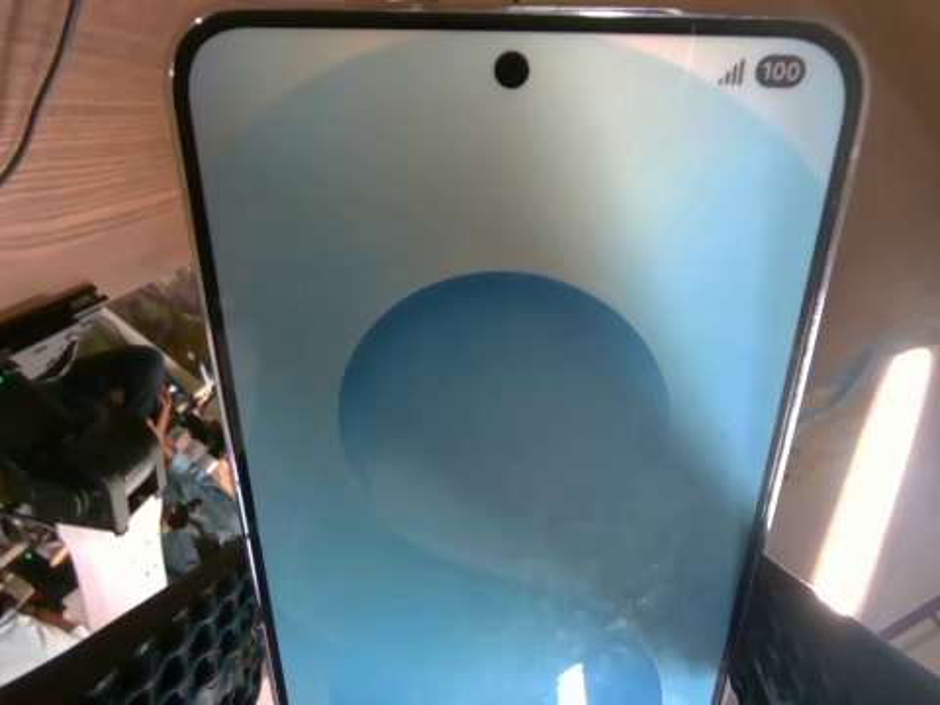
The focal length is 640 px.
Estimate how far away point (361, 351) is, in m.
0.075
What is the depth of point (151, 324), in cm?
245.0
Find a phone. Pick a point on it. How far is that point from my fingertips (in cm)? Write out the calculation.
Where the fingertips would meet: at (495, 579), depth: about 9.5 cm
Phone: at (516, 194), depth: about 6.8 cm
Ahead = object depth - fingertip depth = 6.8 - 9.5 = -2.7 cm
Right of the fingertips: about 0.2 cm
Down from the fingertips: about -5.1 cm
Total distance = sqrt(ahead^2 + right^2 + down^2) = sqrt((-2.7)^2 + 0.2^2 + (-5.1)^2) = 5.8 cm
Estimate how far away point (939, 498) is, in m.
2.367
